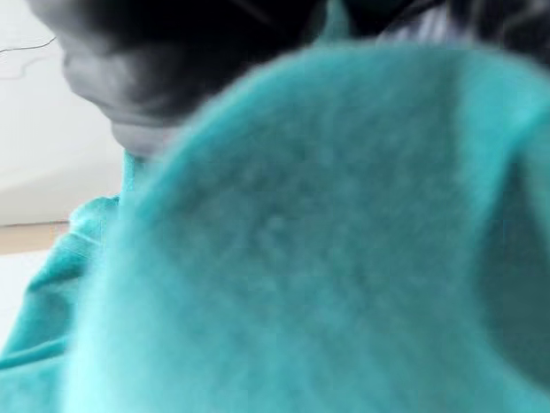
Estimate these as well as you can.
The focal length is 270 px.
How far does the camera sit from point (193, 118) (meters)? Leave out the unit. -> 0.054
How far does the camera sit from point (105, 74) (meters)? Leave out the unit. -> 0.048
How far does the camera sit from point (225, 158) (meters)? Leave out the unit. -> 0.049
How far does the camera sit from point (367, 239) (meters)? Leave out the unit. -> 0.045
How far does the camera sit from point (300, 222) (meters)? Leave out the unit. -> 0.046
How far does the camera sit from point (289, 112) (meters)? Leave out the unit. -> 0.049
